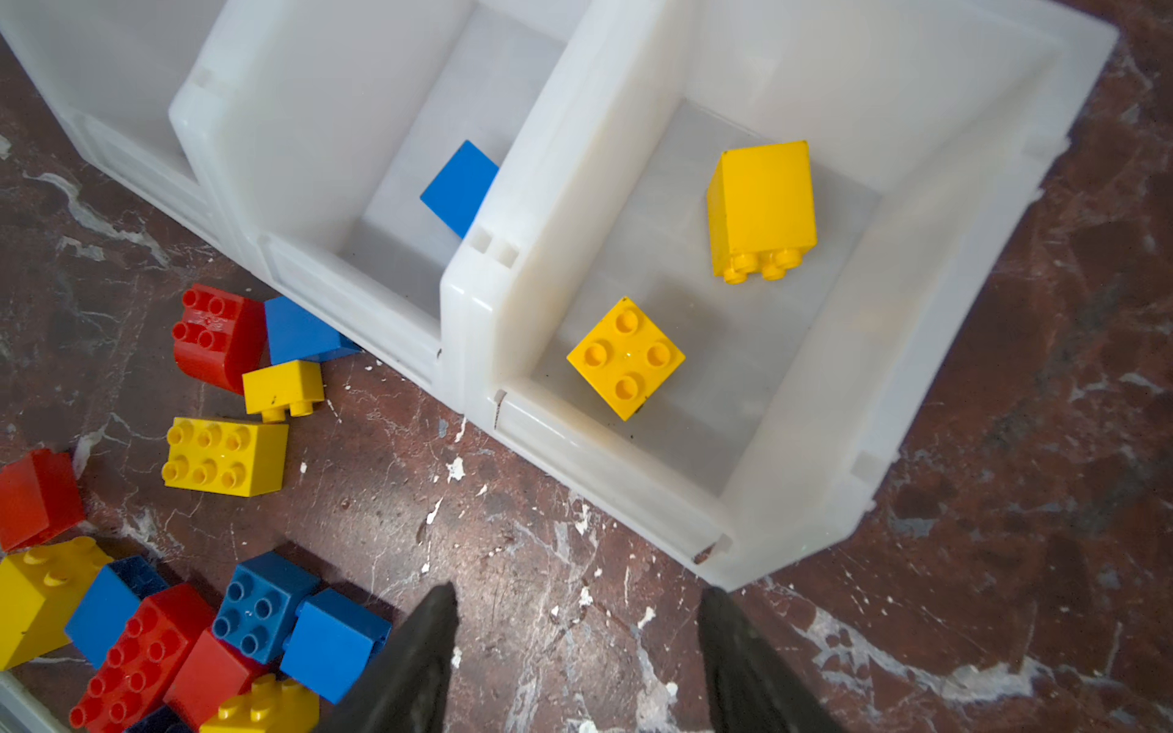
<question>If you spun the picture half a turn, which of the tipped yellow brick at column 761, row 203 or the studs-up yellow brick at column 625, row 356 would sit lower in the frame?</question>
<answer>the tipped yellow brick</answer>
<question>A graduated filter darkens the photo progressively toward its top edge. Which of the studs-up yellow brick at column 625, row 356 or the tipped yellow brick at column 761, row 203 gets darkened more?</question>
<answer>the tipped yellow brick</answer>
